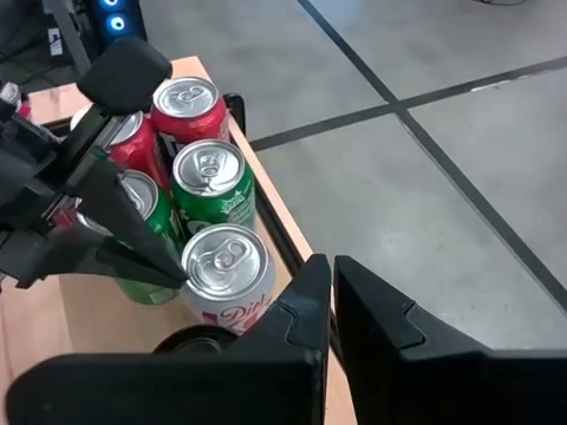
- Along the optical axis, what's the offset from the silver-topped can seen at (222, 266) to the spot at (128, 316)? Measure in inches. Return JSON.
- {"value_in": 9}
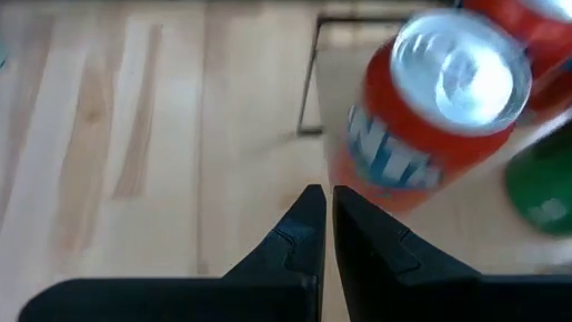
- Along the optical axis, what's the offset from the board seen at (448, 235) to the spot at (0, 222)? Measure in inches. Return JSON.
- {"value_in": 5}
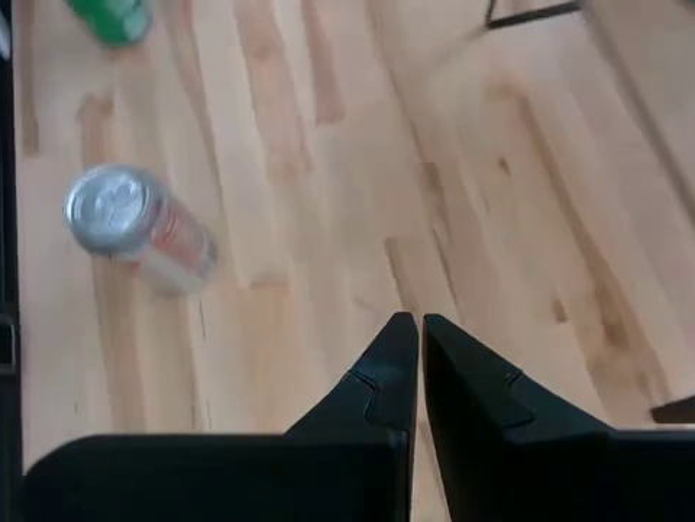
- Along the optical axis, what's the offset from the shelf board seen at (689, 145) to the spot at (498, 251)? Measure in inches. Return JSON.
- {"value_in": 6}
